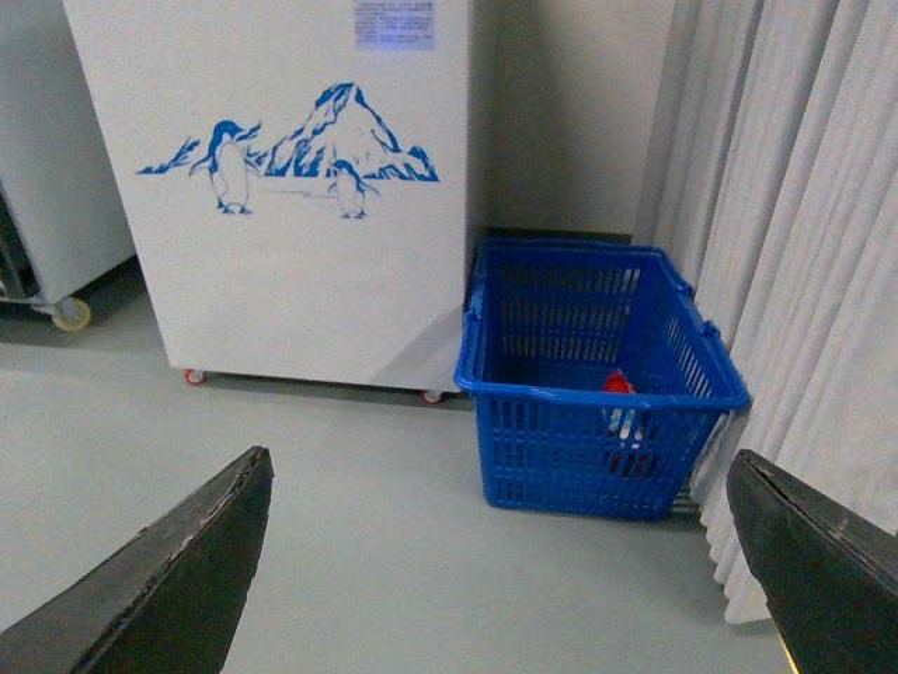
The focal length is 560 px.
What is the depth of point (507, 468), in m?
0.763
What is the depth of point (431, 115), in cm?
71.3
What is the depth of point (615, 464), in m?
0.740
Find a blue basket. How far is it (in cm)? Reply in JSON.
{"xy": [561, 450], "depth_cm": 73.5}
